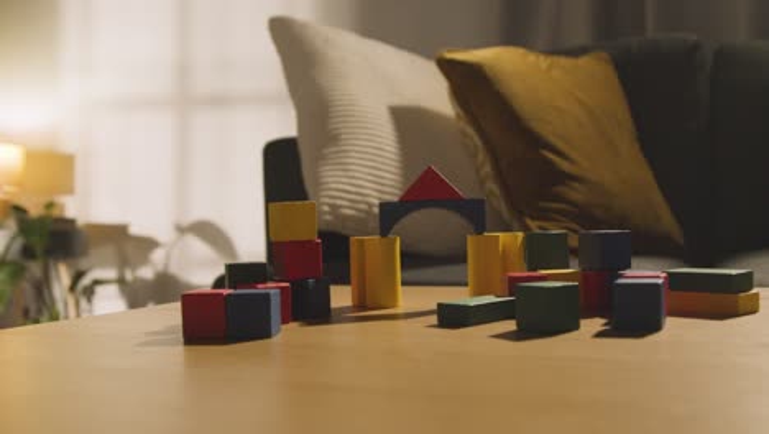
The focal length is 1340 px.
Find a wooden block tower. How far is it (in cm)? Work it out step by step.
Location: (299, 257)
Endpoints: (286, 203), (314, 318)
Apparent size = sqrt((314 - 286)^2 + (318 - 203)^2) = 118 px
Physical size ≈ 9.7 cm
Depth = focal length * physical size / apparent size = 1340 * 9.7 / 118 = 110.2 cm
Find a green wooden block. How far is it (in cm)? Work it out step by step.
Location: (710, 280)
Endpoints: (667, 277), (751, 281)
Apparent size = sqrt((751 - 667)^2 + (281 - 277)^2) = 84 px
Physical size ≈ 6.6 cm
Depth = focal length * physical size / apparent size = 1340 * 6.6 / 84 = 105.3 cm
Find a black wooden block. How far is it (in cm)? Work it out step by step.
Location: (414, 206)
Endpoints: (380, 214), (485, 211)
Apparent size = sqrt((485 - 380)^2 + (214 - 211)^2) = 105 px
Physical size ≈ 9.0 cm
Depth = focal length * physical size / apparent size = 1340 * 9.0 / 105 = 114.9 cm
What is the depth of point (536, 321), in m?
0.979
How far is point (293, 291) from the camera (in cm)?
109.2
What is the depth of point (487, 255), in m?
1.158
